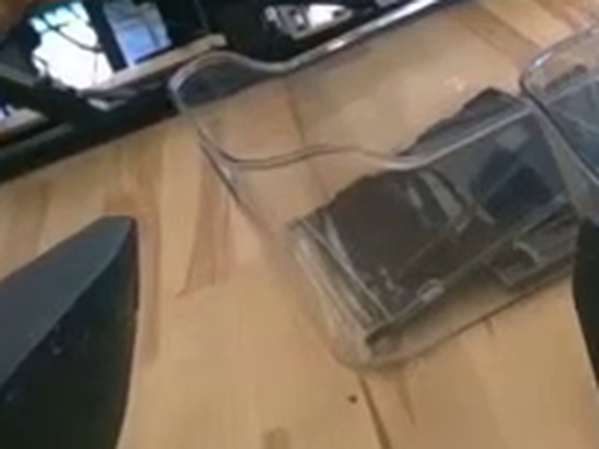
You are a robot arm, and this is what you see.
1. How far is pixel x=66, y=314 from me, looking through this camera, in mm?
82 mm
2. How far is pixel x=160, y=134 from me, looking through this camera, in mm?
719 mm
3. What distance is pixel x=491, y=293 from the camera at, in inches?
15.8 in
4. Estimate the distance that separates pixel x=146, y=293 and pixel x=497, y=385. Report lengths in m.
0.218 m
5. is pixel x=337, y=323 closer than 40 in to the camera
Yes
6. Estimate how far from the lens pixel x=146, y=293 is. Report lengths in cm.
51.4 cm
